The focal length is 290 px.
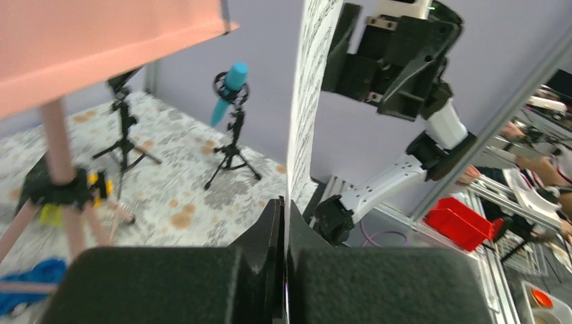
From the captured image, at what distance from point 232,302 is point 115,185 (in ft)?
2.465

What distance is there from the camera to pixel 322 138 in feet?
3.073

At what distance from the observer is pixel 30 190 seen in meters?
0.293

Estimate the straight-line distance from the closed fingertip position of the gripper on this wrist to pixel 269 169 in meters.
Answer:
0.759

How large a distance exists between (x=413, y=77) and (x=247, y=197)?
573 millimetres

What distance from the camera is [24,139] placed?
0.695 metres

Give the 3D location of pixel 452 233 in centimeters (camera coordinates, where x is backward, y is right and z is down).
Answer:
(-87.8, 50.3, 20.7)

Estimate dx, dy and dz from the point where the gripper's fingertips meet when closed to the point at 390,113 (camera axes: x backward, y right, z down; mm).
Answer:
(-135, 103, -69)

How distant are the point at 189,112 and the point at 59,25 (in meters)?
0.924

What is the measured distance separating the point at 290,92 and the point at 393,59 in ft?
1.958

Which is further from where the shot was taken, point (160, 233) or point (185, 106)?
point (185, 106)

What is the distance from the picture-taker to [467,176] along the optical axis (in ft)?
3.541

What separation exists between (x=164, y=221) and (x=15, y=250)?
0.248 m

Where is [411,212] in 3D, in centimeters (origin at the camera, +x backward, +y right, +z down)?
(-91.7, 39.3, 15.1)

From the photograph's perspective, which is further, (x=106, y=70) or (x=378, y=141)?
(x=378, y=141)

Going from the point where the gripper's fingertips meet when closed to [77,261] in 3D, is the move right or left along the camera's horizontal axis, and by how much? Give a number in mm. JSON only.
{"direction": "left", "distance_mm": 22}

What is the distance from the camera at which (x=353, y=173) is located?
0.960 meters

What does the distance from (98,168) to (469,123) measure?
3.052 feet

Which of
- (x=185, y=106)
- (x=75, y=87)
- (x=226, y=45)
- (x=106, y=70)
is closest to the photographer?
(x=75, y=87)

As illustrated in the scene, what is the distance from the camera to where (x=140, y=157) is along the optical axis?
2.509 ft

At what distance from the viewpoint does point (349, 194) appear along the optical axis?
645mm

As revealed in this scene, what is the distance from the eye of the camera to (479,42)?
0.649 meters

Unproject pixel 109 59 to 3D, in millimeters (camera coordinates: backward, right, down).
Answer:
(-204, -126, -75)

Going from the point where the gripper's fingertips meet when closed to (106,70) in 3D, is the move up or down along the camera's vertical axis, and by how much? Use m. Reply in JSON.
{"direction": "up", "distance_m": 0.082}

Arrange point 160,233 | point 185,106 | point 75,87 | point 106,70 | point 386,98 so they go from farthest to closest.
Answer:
point 185,106 → point 160,233 → point 386,98 → point 106,70 → point 75,87

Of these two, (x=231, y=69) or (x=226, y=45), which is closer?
(x=231, y=69)

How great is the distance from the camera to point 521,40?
622 millimetres
